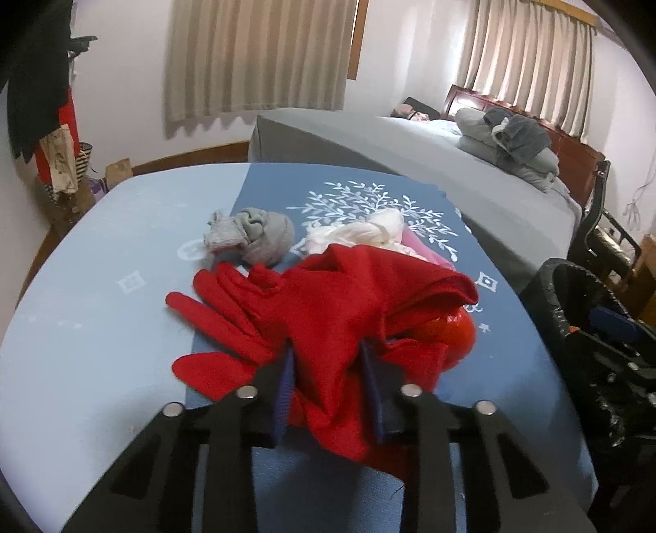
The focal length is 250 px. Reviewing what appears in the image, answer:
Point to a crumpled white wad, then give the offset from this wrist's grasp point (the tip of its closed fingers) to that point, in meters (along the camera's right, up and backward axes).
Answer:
(361, 234), offset (0.024, 0.066, -0.042)

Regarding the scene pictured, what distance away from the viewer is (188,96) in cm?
123.3

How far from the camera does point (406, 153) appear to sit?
0.779 meters

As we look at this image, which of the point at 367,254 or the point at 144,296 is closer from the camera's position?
the point at 367,254

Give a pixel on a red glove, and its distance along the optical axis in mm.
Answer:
(328, 312), 109 mm

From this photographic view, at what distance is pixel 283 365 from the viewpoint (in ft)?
0.307

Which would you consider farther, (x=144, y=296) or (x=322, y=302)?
(x=144, y=296)

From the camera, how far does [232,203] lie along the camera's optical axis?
10.98 inches

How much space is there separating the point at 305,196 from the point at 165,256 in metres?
0.184

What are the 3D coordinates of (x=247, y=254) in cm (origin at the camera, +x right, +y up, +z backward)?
(-6.5, 2.0, -19.5)

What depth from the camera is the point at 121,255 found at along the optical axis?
0.192 m

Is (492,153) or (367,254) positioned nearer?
(367,254)

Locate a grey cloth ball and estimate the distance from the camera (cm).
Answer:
(263, 236), 18.5 cm

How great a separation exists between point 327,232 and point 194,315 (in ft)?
0.362

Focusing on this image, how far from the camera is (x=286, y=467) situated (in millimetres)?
100

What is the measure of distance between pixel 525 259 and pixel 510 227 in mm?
98

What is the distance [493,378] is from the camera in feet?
0.484

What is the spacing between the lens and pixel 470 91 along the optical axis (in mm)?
1740

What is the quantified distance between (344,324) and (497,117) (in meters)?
1.672

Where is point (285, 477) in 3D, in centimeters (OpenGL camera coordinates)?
(-2.2, -10.0, -9.6)
